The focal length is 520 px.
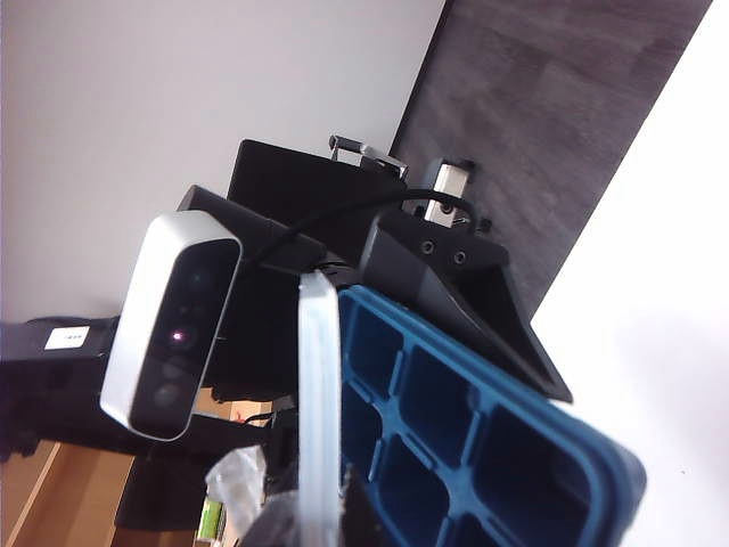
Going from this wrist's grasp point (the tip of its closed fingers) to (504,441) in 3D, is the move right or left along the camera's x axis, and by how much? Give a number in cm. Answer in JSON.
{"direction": "right", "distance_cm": 4.0}

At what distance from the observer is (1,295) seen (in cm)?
288.2

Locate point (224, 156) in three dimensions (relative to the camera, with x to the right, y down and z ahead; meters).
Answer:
(-0.774, -0.610, 2.751)

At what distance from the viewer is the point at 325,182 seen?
1.625 metres

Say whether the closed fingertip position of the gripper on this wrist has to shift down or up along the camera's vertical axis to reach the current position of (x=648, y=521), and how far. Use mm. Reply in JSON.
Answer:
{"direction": "down", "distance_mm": 127}

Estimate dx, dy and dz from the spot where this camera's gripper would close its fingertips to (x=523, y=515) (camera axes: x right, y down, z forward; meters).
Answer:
(0.043, 0.017, 0.020)

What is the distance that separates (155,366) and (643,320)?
34.5 cm

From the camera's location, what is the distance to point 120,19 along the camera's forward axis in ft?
7.738

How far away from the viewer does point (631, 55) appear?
1388 mm

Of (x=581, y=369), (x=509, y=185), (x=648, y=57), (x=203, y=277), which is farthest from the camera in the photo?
(x=509, y=185)

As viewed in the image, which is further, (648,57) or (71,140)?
(71,140)

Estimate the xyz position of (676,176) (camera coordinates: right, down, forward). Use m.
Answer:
(0.224, -0.070, 0.382)

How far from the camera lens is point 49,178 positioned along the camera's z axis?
103.56 inches

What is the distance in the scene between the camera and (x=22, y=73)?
93.96 inches

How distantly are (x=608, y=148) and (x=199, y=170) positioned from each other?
2076 mm

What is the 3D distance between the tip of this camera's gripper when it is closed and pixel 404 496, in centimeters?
6.7

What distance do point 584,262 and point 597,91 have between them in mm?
1235

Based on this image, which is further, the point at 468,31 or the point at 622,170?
the point at 468,31

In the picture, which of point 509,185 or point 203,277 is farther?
point 509,185

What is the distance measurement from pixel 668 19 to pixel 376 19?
1.607 metres

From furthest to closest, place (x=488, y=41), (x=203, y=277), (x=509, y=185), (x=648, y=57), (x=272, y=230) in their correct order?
(x=488, y=41) > (x=509, y=185) > (x=648, y=57) > (x=272, y=230) > (x=203, y=277)

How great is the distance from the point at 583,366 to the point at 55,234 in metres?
3.001

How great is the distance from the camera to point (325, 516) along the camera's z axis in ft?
0.267

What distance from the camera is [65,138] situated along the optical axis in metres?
2.554

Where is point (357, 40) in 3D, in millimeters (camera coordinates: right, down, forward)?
(-70, -1165, 2619)

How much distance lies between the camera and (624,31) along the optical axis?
1434mm

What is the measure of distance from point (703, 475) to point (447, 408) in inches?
10.20
